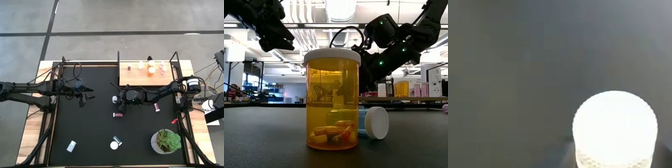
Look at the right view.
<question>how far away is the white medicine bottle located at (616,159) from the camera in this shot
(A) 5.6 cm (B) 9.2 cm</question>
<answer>B</answer>
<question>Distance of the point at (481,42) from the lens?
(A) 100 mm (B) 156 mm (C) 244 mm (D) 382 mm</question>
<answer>C</answer>
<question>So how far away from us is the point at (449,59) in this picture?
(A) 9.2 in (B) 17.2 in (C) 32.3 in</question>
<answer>A</answer>
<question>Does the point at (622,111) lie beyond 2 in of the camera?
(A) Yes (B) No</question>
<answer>A</answer>
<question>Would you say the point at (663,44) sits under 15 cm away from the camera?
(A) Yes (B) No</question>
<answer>B</answer>
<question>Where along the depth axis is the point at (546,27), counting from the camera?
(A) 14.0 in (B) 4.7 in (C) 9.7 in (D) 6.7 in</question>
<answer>C</answer>
